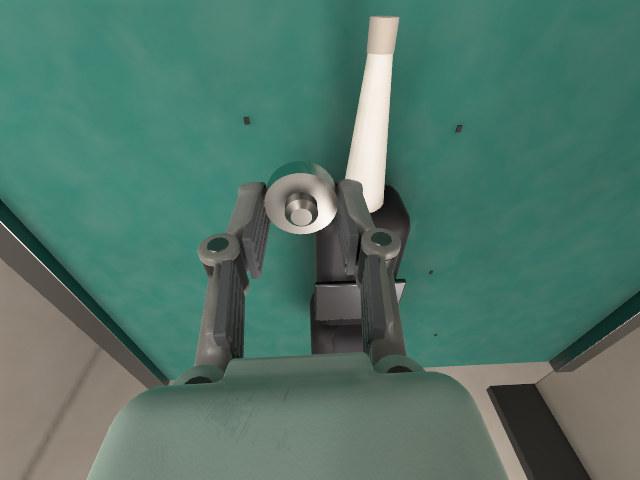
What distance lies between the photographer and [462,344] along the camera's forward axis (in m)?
0.675

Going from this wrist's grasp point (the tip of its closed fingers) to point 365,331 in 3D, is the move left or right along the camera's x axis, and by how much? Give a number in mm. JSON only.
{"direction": "right", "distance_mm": 24}

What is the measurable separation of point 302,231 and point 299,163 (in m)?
0.035

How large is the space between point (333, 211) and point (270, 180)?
0.034 metres

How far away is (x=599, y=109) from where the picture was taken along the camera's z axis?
306 mm

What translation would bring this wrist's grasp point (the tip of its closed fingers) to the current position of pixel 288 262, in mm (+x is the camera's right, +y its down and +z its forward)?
(-43, 48, 312)

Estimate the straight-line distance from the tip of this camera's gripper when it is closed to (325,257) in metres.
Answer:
0.187

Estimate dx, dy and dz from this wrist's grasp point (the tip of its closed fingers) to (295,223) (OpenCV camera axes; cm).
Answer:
(-0.3, 0.4, -0.5)

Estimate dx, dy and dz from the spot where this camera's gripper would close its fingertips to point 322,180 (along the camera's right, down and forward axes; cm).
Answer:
(1.0, -1.6, -1.0)

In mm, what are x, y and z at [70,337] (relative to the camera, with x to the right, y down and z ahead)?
(-1531, 598, 1676)

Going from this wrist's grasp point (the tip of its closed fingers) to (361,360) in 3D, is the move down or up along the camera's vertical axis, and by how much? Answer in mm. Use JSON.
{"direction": "down", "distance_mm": 38}

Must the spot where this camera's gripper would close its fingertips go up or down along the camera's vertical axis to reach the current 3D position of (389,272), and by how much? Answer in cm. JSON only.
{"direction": "down", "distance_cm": 2.3}

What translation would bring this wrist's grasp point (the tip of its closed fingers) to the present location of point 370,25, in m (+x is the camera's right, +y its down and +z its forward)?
(0.047, -0.149, 0.069)

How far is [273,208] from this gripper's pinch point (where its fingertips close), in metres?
0.015

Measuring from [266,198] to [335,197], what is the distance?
0.033 meters

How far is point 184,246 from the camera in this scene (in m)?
0.413

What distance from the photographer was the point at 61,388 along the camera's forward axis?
5.268ft

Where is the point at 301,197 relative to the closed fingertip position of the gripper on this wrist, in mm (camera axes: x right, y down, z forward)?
(0, -8, -10)

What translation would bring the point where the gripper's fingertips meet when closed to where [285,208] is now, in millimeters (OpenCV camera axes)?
(-7, -3, -8)

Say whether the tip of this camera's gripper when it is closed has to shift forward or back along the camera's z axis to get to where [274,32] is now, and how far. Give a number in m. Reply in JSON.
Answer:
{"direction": "forward", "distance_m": 0.110}
